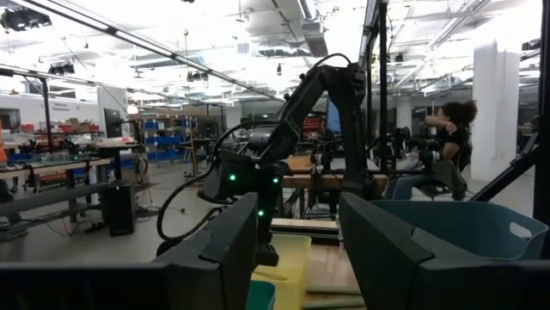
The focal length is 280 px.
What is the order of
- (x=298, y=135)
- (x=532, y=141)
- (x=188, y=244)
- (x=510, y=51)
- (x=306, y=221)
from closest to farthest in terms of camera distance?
(x=188, y=244), (x=298, y=135), (x=532, y=141), (x=306, y=221), (x=510, y=51)

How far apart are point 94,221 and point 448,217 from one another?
403.3 centimetres

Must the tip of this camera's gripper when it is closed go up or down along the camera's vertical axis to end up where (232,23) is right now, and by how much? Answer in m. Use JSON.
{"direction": "up", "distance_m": 2.153}

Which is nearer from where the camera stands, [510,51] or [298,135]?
[298,135]

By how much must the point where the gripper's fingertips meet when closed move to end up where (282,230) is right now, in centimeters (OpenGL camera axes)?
(0.5, -18.6, -67.4)

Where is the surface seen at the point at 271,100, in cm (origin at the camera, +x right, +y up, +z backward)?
(-10.1, 119.7, -587.6)

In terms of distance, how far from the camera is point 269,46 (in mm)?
5259

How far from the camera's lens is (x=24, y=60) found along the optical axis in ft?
15.290

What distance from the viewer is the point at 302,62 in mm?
5613

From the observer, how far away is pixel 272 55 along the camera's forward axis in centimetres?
530.5

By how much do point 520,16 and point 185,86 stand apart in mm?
5633

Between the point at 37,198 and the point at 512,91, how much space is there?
6.196 metres

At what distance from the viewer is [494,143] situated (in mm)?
3977

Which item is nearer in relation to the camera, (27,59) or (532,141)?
(532,141)

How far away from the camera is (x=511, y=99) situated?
3.957 m

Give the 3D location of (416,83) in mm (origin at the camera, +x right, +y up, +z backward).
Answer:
(2539, 1347, -5033)

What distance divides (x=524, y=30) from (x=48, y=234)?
6.744 meters

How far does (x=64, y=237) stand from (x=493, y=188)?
4005 mm

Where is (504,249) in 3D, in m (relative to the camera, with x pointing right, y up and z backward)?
(0.432, -0.174, -0.523)

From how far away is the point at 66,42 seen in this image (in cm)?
469.3

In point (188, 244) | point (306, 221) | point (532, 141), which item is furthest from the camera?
point (306, 221)

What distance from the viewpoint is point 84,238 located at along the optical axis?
10.322 ft

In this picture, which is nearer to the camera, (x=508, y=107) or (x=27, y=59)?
(x=508, y=107)

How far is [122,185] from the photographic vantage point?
127.84 inches

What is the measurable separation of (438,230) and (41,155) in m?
4.299

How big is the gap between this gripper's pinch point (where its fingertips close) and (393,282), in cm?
4.7

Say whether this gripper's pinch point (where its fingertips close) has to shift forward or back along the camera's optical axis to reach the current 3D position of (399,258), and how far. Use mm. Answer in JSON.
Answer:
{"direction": "back", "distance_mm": 44}
